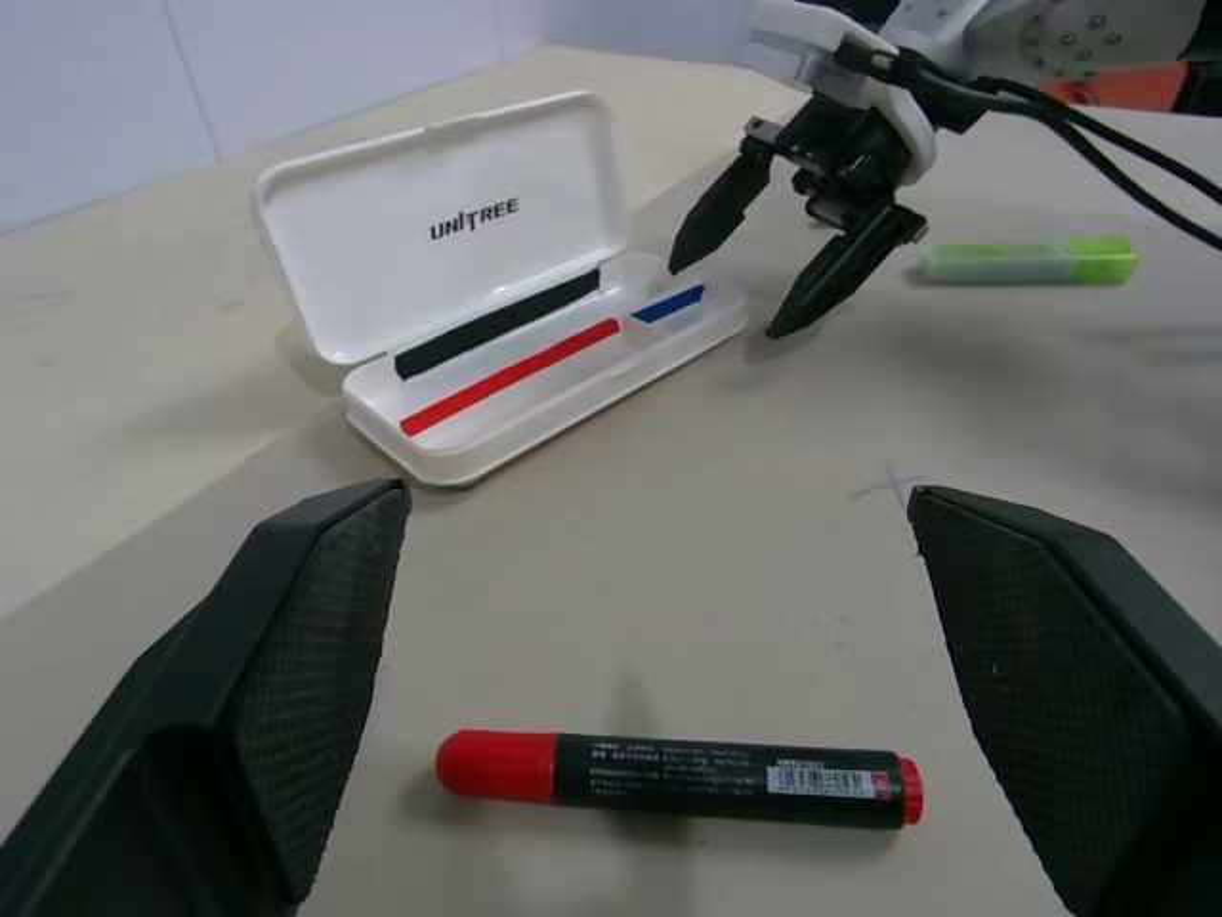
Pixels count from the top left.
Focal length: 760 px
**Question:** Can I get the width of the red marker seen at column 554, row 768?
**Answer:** 0.015 metres

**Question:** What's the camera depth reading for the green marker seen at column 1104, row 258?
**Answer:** 0.367 metres

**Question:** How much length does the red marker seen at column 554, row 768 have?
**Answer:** 0.111 metres

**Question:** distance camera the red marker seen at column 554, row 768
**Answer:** 0.170 metres

